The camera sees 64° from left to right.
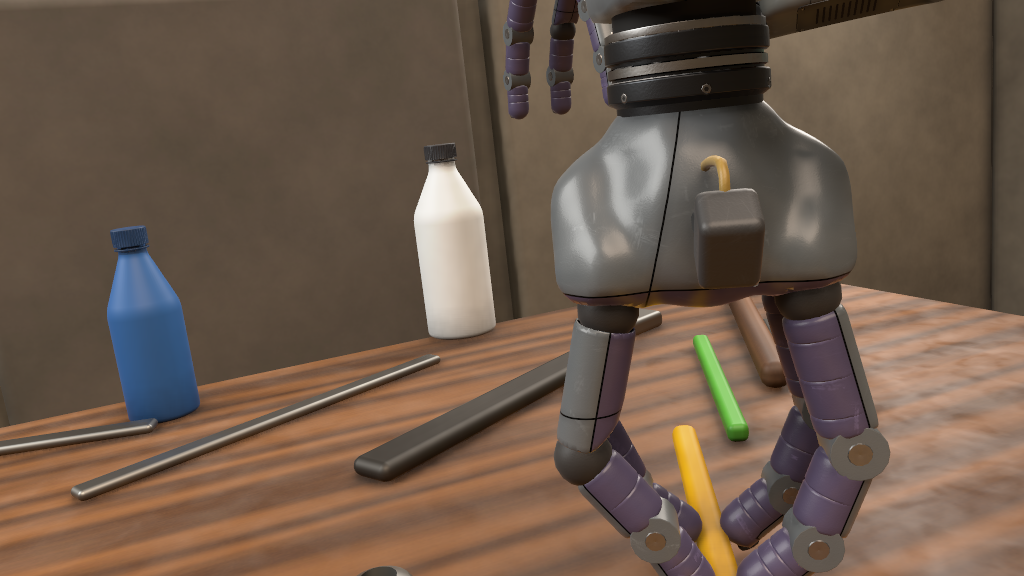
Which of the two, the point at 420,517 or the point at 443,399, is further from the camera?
the point at 443,399

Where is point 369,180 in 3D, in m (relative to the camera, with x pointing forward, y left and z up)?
(1.301, 0.227, 0.171)

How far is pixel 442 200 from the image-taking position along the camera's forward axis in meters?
0.906

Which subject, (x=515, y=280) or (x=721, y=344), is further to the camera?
(x=515, y=280)

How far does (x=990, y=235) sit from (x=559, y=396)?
161.0 centimetres

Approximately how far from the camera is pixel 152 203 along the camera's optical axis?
118.0 centimetres

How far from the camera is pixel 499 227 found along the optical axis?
1.456 m

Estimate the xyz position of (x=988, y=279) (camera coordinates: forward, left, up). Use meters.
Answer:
(1.914, -1.114, 0.020)

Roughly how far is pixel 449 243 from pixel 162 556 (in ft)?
1.575

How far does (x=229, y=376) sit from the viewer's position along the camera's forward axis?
1.257 m

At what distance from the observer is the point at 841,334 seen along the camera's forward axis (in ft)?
0.943

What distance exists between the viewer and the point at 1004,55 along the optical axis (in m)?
1.779

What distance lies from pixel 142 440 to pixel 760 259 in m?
0.639

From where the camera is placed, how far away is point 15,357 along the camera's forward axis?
1.138m

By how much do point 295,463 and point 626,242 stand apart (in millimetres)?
423

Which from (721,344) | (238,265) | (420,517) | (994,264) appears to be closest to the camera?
(420,517)

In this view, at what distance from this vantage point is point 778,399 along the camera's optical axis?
2.117 ft

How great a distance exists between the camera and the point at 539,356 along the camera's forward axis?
32.83 inches

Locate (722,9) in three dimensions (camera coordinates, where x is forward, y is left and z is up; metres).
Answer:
(0.278, -0.072, 0.095)

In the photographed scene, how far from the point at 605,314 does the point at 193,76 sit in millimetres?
1058

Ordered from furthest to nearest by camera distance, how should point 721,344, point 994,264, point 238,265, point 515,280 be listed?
point 994,264 → point 515,280 → point 238,265 → point 721,344

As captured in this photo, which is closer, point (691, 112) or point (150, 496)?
point (691, 112)

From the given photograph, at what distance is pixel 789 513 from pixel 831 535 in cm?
2.0
